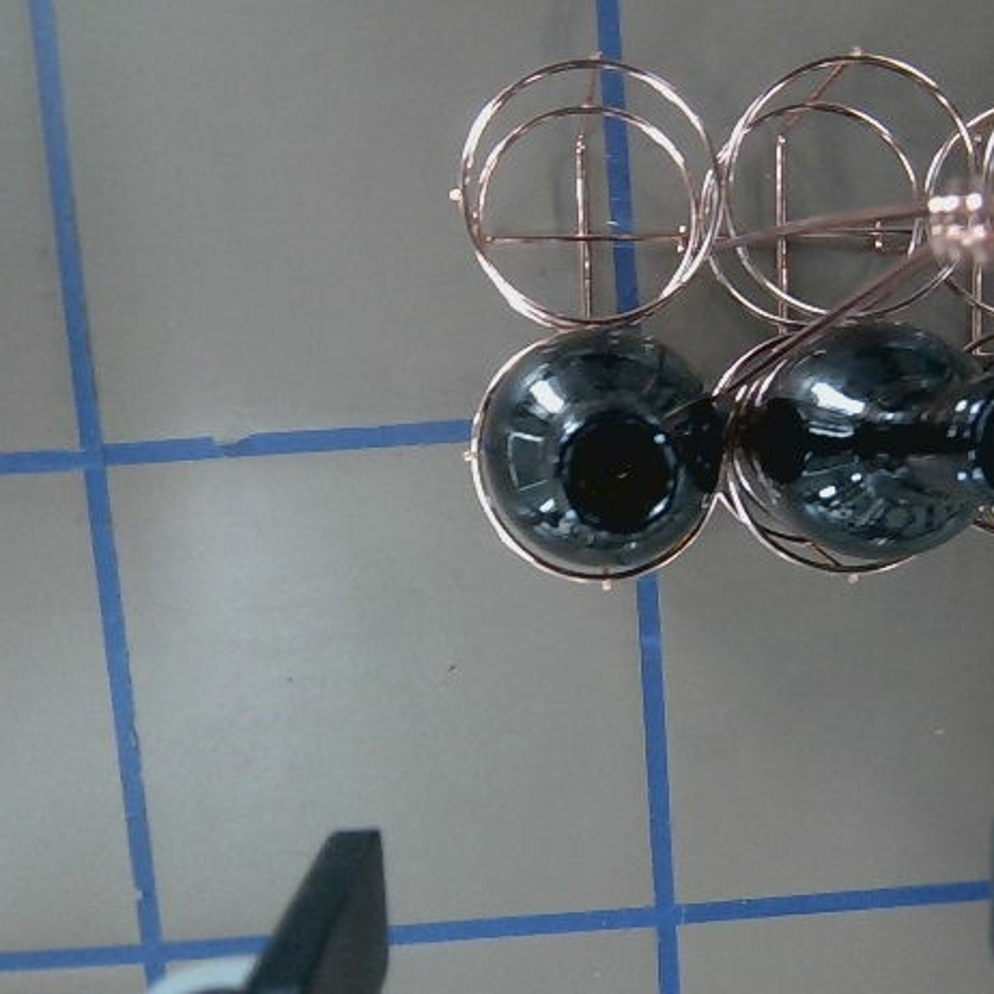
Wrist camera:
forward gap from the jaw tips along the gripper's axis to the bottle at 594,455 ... 4 centimeters
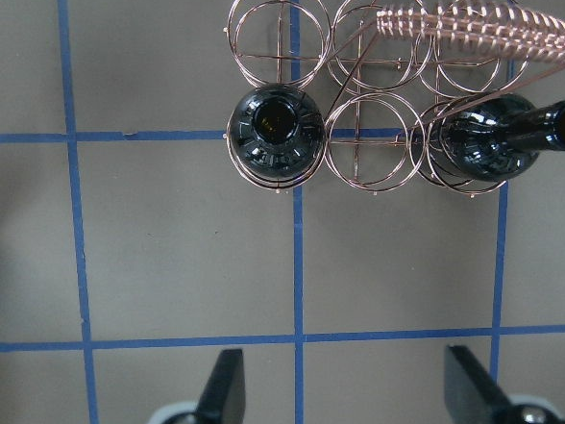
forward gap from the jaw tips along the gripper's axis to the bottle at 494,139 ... 17 centimeters
